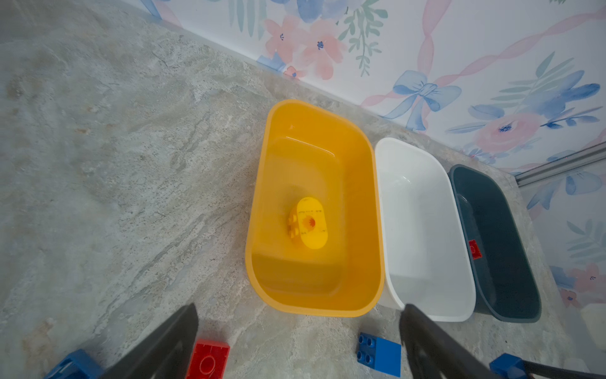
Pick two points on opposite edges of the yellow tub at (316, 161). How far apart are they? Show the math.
Physical size ≈ 24.5 cm
Edge pixels: (307, 314), (335, 115)
Size in the image = sqrt((335 - 307)^2 + (314 - 115)^2) = 201 px
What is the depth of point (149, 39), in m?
0.309
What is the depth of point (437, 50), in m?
0.372
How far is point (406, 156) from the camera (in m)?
0.374
